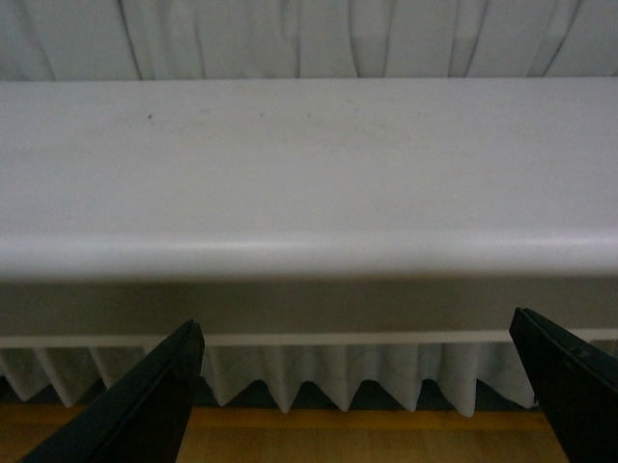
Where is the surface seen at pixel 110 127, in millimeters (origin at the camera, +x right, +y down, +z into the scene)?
(-213, -116, 410)

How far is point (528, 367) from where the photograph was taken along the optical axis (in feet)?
0.30

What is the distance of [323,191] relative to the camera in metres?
0.30

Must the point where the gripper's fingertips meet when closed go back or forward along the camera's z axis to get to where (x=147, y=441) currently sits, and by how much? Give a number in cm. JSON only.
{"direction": "back", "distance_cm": 2.7}

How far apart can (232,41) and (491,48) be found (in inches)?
13.43

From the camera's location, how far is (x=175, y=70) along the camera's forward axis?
0.52 metres

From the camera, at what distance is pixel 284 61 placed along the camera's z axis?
52.4 centimetres

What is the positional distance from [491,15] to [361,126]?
25.3cm

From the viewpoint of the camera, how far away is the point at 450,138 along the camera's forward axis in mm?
380

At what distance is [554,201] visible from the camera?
11.19 inches

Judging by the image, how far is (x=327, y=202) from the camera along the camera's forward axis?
0.938 ft

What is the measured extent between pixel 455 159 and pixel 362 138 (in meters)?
0.09

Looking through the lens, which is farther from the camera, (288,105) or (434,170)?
(288,105)

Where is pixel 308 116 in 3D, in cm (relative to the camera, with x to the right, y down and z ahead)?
(-0.1, -13.4, 42.9)

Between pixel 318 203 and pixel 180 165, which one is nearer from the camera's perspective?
pixel 318 203

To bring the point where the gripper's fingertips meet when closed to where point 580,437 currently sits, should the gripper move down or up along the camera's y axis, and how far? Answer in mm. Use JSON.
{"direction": "down", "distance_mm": 18}

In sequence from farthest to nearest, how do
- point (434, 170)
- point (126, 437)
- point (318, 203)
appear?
point (434, 170) → point (318, 203) → point (126, 437)

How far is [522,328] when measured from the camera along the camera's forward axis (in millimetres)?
95

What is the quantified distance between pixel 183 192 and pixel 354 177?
0.14 meters

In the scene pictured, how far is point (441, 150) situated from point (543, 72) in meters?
0.30

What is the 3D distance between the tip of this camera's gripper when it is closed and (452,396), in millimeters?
875

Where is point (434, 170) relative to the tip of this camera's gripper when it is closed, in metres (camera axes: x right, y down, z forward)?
(0.098, -0.078, 0.225)

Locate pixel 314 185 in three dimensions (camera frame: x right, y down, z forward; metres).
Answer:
(0.004, -0.040, 0.306)

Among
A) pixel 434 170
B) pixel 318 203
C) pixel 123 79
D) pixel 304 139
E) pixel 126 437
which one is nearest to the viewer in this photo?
pixel 126 437

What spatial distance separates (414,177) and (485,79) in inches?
12.47

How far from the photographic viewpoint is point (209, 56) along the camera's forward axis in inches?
19.55
